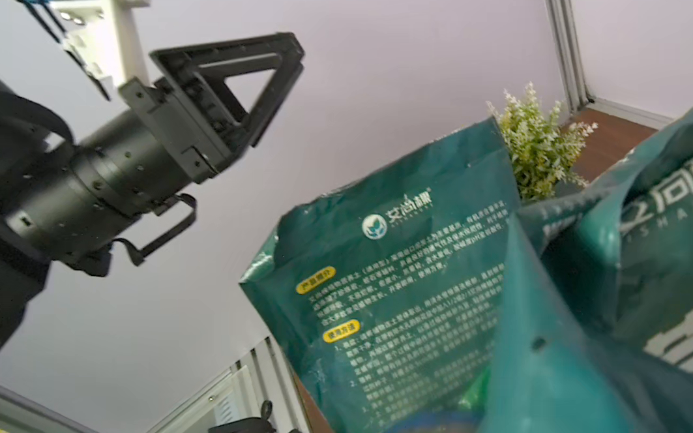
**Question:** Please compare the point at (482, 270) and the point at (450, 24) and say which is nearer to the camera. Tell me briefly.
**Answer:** The point at (482, 270), I think.

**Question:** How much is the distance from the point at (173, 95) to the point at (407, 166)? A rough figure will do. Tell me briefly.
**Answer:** The distance is about 6 inches.

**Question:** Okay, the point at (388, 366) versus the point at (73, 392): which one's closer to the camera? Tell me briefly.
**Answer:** The point at (388, 366).

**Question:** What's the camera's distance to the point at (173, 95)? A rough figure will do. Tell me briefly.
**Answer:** About 11 inches.

